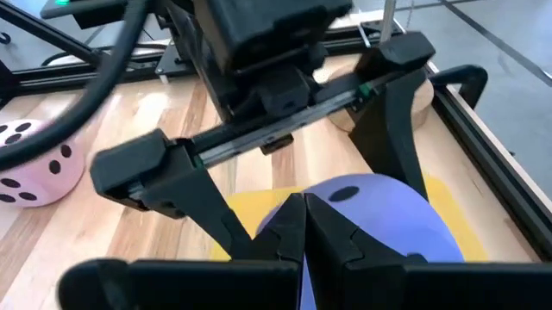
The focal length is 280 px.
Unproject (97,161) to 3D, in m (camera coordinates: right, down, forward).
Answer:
(-0.076, 0.002, 0.118)

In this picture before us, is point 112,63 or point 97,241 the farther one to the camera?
point 97,241

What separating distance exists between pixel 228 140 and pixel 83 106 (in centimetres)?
6.7

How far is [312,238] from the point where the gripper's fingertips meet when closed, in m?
0.026

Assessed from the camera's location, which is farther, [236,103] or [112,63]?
[236,103]

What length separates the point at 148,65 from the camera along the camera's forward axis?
20.61 inches

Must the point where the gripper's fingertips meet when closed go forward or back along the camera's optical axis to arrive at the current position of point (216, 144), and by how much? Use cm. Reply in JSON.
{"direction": "forward", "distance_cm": 3.3}

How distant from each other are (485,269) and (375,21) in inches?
23.51

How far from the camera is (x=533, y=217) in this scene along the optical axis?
247 mm

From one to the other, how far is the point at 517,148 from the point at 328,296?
173.4 centimetres

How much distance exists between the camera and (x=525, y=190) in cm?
26.5

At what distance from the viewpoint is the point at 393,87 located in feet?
0.472

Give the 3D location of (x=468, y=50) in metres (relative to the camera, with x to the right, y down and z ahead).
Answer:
(1.379, -0.759, 2.011)

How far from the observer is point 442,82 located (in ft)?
1.247

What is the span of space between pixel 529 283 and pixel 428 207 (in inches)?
3.64

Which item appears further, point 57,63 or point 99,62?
point 57,63

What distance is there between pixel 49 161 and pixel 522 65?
245.9cm

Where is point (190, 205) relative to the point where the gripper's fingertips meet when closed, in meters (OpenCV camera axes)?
(-0.048, 0.003, 0.013)

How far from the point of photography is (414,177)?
0.145 metres

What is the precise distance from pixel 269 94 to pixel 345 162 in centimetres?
22.8

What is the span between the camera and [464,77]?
1.236 feet

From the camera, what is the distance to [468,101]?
0.395 meters

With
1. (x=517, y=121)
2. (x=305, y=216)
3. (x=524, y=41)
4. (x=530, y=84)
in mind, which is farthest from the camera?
(x=524, y=41)

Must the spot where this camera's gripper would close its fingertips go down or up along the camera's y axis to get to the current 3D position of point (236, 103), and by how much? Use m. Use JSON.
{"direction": "up", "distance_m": 0.044}

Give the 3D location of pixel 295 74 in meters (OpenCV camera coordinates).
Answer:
(0.009, -0.038, 0.133)

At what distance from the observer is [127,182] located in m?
0.118

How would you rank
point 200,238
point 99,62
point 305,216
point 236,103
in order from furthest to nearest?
point 99,62 → point 200,238 → point 236,103 → point 305,216
